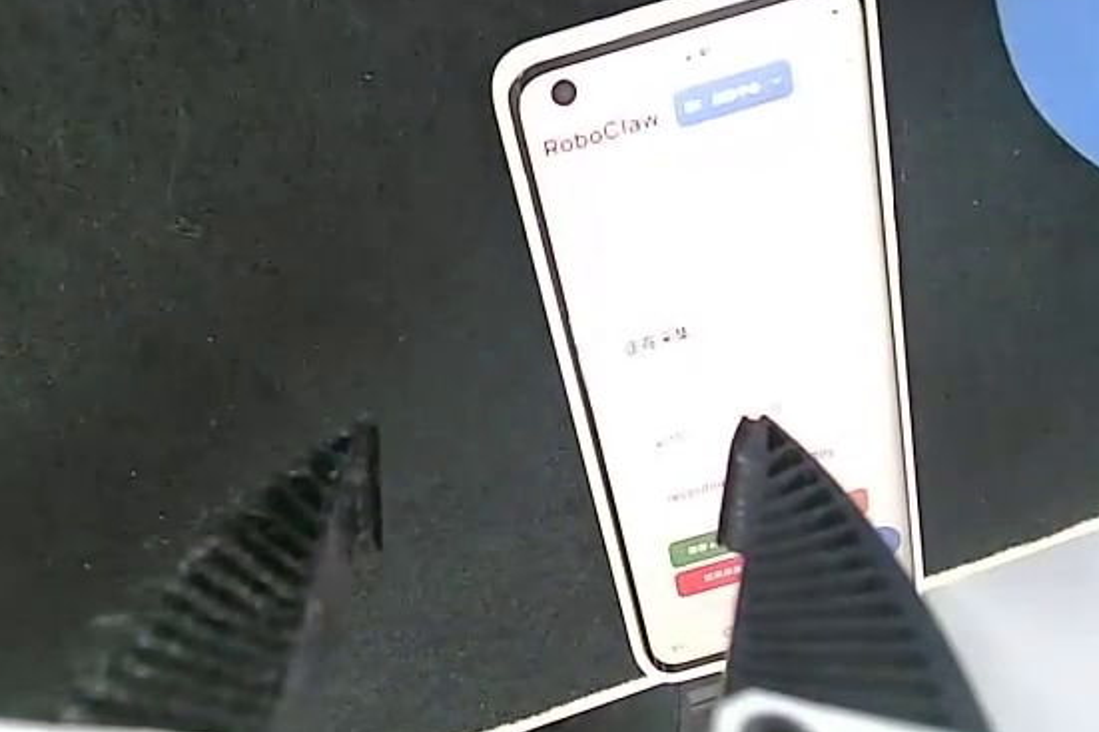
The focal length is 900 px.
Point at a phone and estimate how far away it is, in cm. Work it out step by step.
Location: (721, 324)
Endpoints: (556, 354), (900, 294)
Apparent span = √((900 - 556)² + (354 - 294)²) = 349 px
Real span ≈ 7.4 cm
Depth = focal length · real span / apparent span = 900 · 7.4 / 349 = 19.1 cm
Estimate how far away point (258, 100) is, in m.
0.172
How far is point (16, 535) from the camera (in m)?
0.205
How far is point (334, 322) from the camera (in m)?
0.190
